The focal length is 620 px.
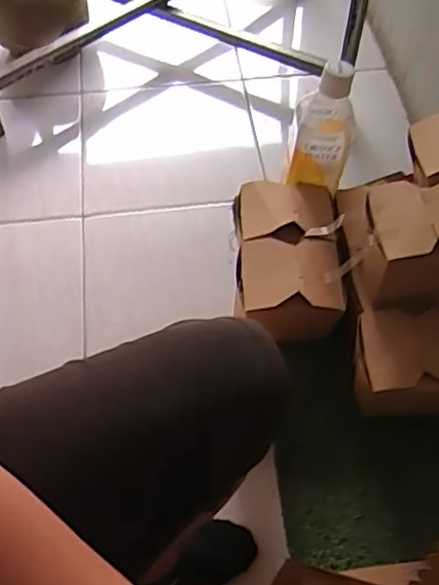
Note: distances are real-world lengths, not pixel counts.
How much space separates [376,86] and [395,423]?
113.3cm

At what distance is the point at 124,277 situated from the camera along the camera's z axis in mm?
1301

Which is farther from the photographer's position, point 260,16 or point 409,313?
point 260,16

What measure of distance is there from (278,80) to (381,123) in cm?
30.7

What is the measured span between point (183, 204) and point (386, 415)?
870 mm

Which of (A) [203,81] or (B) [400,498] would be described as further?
(A) [203,81]

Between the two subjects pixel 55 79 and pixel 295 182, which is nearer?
pixel 295 182

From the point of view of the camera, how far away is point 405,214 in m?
0.535

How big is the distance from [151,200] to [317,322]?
0.844 m

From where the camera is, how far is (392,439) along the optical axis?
1.943ft

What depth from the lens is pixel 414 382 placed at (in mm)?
545

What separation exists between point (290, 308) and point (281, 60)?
116.4 centimetres

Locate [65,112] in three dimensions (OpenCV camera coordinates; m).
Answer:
(-0.401, -0.468, 1.649)

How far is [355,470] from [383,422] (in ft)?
0.189

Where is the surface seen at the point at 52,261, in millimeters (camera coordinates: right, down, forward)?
(-349, -64, 1317)

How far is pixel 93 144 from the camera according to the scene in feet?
6.782

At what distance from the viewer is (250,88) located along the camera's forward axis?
1.674 m

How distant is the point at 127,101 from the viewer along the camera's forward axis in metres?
1.694

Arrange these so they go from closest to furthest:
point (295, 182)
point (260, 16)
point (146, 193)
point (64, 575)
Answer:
point (64, 575) → point (295, 182) → point (146, 193) → point (260, 16)

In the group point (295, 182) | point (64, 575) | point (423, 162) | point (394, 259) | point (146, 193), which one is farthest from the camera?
point (146, 193)

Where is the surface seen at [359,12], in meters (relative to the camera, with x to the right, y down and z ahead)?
(0.297, -0.590, 1.329)

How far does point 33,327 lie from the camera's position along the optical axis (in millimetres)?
1270

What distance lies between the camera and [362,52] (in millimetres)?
1750
